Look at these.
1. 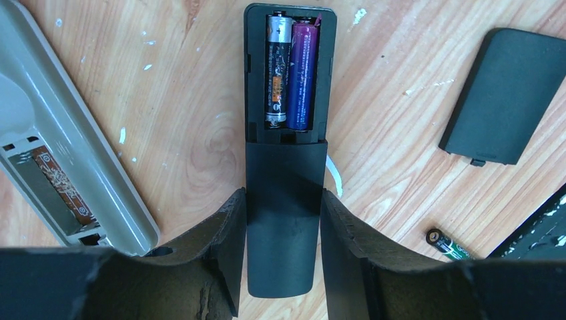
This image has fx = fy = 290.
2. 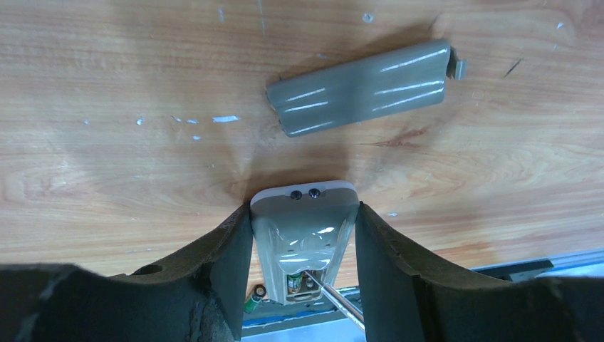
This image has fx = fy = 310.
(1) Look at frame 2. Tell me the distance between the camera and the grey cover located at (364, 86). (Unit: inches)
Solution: Close to 3.8 inches.
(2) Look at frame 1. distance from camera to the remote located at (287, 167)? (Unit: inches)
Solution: Roughly 5.1 inches from the viewpoint.
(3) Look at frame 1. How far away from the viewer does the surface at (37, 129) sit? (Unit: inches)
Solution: I'd estimate 4.8 inches.
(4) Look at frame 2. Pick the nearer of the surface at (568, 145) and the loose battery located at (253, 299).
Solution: The surface at (568, 145) is nearer.
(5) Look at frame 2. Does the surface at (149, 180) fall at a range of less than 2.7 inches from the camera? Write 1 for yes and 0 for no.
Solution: 0
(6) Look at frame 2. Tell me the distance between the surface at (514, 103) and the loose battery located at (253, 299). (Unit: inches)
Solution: Around 9.2 inches, point to point.
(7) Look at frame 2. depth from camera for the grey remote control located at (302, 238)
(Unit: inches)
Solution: I'd estimate 5.6 inches.
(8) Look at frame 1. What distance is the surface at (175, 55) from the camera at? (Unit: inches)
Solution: About 5.0 inches.
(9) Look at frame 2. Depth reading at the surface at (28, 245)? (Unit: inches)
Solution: The camera is 5.4 inches from the surface at (28, 245).
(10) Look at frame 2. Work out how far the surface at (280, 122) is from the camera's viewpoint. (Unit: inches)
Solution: 4.2 inches.
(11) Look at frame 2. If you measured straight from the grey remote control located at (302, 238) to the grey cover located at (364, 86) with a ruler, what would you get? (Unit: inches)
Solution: They're about 3.0 inches apart.
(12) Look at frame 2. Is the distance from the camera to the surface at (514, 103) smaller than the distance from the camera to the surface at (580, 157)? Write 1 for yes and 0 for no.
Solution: 1
